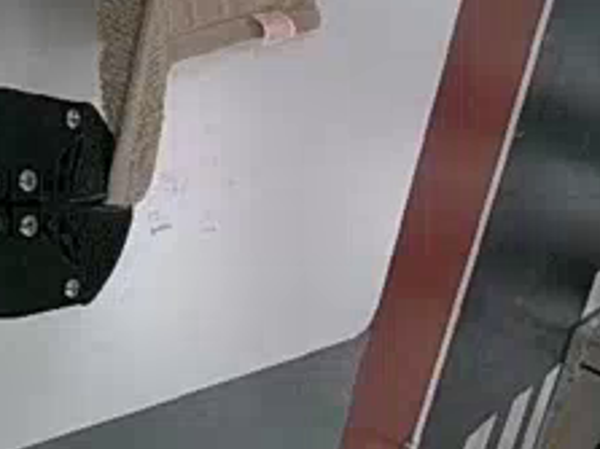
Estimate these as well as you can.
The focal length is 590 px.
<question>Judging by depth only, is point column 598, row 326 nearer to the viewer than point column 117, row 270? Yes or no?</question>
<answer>no</answer>
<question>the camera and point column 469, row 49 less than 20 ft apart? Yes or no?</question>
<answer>yes</answer>
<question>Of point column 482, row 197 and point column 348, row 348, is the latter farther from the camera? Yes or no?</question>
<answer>no</answer>
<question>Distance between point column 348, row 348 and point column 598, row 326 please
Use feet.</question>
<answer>18.7</answer>
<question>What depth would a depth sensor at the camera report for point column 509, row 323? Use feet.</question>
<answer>13.5</answer>
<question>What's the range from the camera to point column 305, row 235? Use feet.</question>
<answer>1.7</answer>
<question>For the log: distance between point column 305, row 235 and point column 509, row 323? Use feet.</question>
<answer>13.0</answer>
